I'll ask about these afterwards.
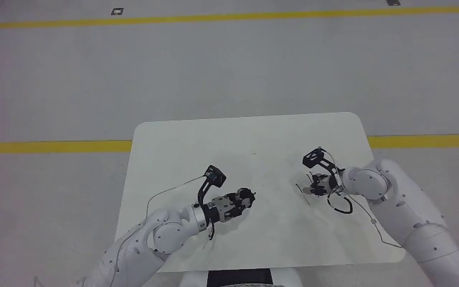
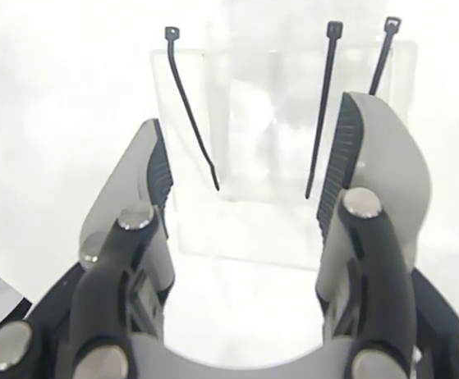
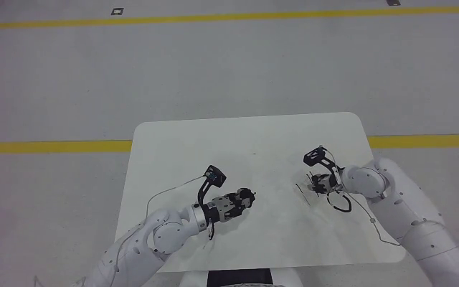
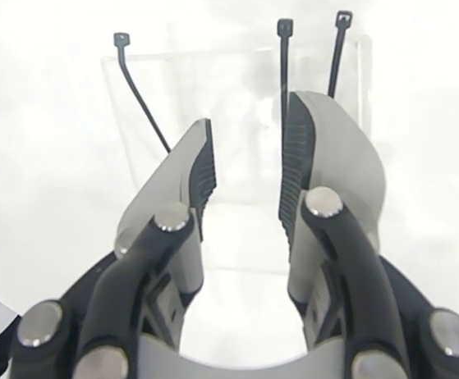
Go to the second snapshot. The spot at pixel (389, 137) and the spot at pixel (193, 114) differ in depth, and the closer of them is the spot at pixel (389, 137).
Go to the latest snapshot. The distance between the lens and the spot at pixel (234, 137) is 174mm.
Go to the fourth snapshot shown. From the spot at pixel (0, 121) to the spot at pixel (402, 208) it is 221mm.
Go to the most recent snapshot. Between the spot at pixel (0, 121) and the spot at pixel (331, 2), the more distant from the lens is the spot at pixel (0, 121).
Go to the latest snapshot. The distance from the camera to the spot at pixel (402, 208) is 168mm.
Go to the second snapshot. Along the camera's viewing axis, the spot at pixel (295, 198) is 189mm out.
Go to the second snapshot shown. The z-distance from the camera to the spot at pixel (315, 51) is 150mm.
